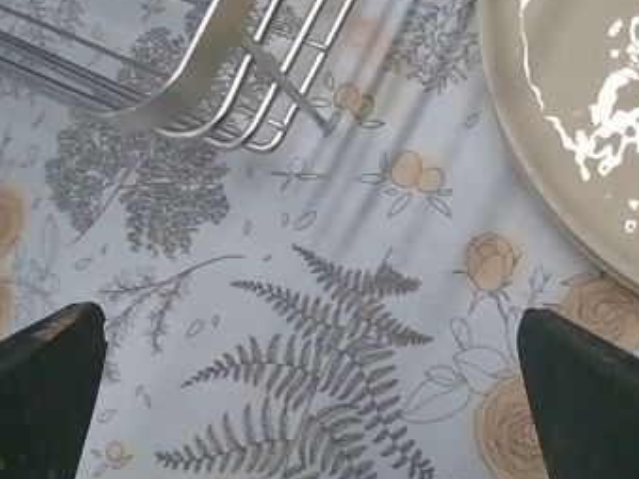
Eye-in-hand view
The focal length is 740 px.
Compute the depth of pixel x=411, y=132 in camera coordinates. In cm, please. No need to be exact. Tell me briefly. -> Looking through the camera, pixel x=411, y=132 is about 26 cm away.
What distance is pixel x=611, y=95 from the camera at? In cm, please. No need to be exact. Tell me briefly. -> Pixel x=611, y=95 lies at roughly 23 cm from the camera.
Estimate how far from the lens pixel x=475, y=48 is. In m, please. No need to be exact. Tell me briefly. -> From where the picture was taken, pixel x=475, y=48 is about 0.26 m away.
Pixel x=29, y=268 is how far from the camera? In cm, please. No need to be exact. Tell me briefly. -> In camera coordinates, pixel x=29, y=268 has a depth of 31 cm.
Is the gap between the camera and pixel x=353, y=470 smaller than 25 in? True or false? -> True
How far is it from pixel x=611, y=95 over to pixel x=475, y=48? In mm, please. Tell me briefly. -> The real-world distance between pixel x=611, y=95 and pixel x=475, y=48 is approximately 52 mm.
